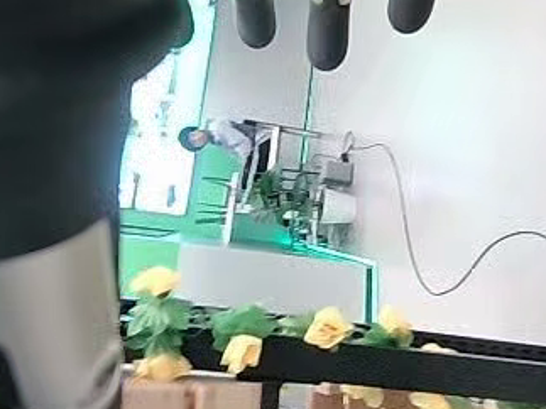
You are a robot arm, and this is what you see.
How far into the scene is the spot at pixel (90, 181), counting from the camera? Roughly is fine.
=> Roughly 0.07 m.
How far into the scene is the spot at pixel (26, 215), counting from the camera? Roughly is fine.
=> Roughly 0.06 m.
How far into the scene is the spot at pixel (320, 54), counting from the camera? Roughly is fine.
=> Roughly 0.21 m.
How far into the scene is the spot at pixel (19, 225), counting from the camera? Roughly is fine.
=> Roughly 0.07 m.
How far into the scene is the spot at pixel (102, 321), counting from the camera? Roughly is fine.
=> Roughly 0.08 m.
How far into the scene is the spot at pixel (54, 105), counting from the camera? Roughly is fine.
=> Roughly 0.06 m.
